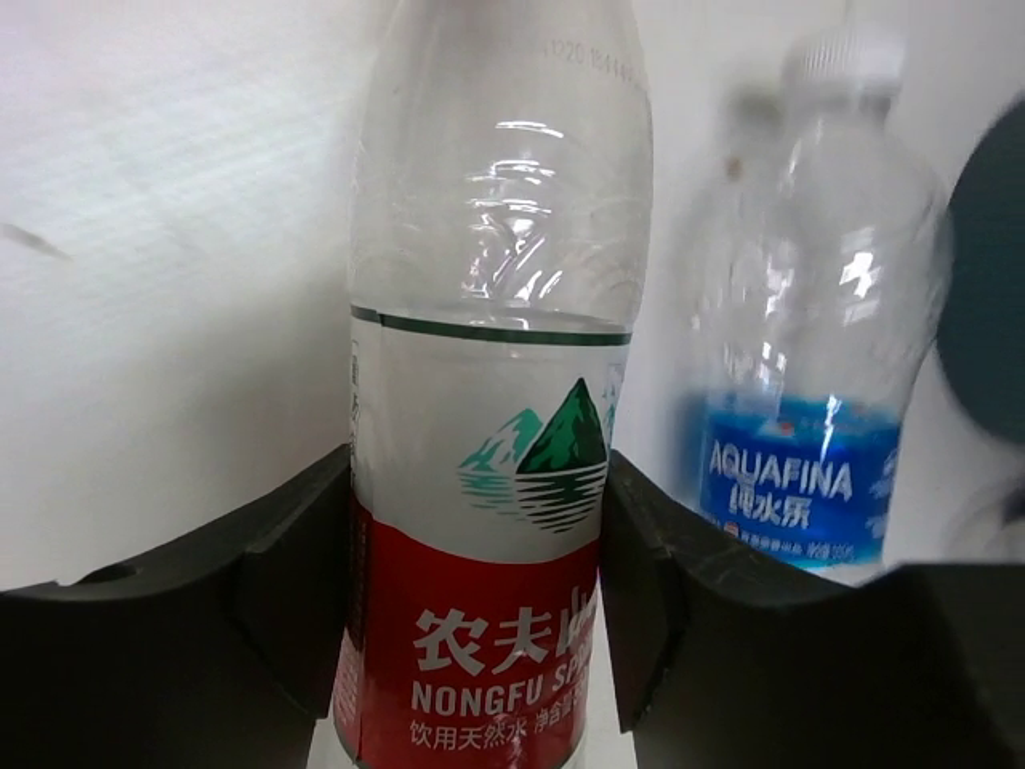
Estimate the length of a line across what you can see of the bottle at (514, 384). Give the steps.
Actual size ~ 5.0 cm
Opposite edges: (353, 378), (618, 389)
Apparent size = sqrt((618 - 353)**2 + (389 - 378)**2) = 265 px
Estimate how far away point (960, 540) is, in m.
0.298
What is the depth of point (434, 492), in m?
0.106
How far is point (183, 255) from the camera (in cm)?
16.3
